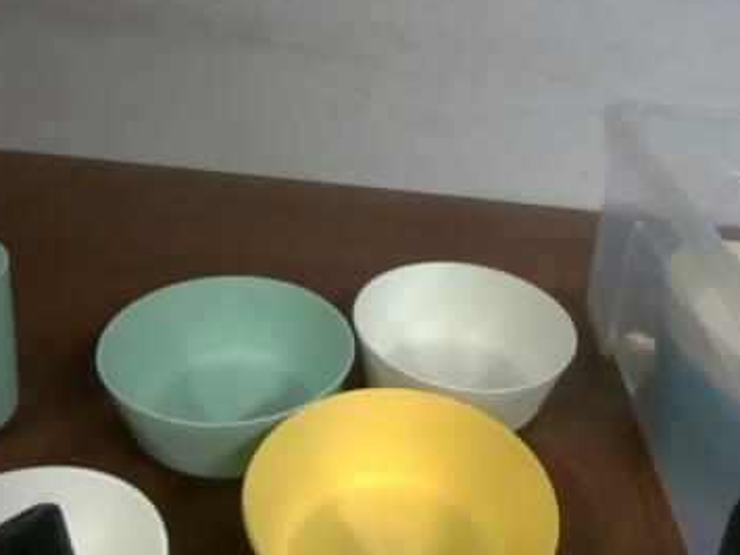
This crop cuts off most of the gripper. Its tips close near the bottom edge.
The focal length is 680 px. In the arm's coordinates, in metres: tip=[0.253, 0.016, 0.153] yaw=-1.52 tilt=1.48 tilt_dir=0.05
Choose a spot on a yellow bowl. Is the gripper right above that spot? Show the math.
Yellow bowl: at (397, 491)
Going straight down, the gripper lands: below the picture
Error right in the picture ≈ 0.011 m
Error up in the picture ≈ 0.154 m
Picture right, in the arm's axes = (cos(yaw), sin(yaw)) = (cos(-1.52), sin(-1.52)) = (0.051, -0.999)
Picture up, in the arm's axes = (-sin(yaw), cos(yaw)) = (0.999, 0.051)
Move = error right × picture right + error up × picture up = 0.011 × (0.051, -0.999) + 0.154 × (0.999, 0.051) = (0.154, -0.003) m
Goal = tip + move = (0.253, 0.016) + (0.154, -0.003) = (0.407, 0.013) m
Length of the move = √(0.154² + (-0.003)²) = 0.154 m
Lined up (within 0.02 m)? 0.154 ≥ 0.02, so no
